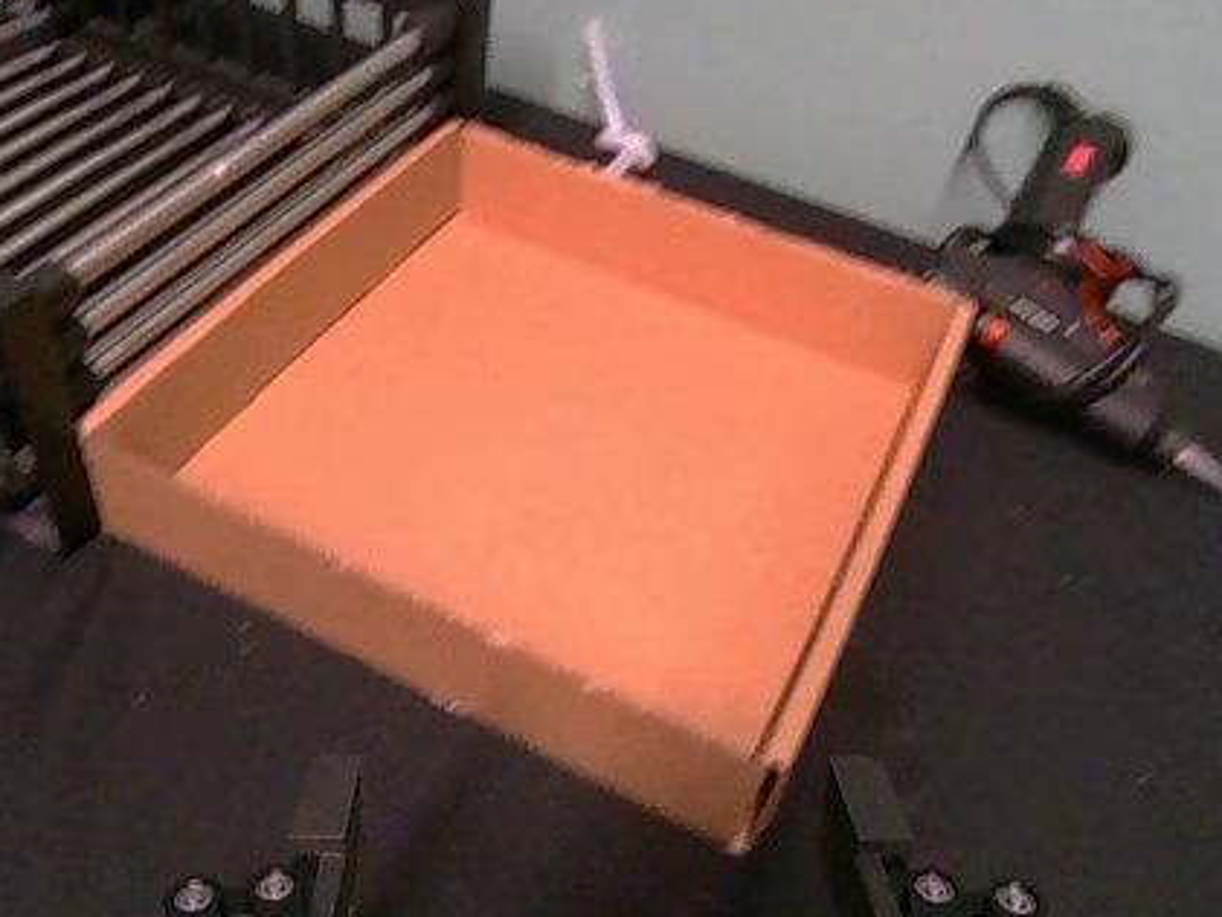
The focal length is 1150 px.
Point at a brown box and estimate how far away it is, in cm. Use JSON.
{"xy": [558, 439], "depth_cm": 36.4}
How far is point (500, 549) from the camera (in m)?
0.330
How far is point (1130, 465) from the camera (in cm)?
38.0
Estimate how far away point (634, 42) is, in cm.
49.3
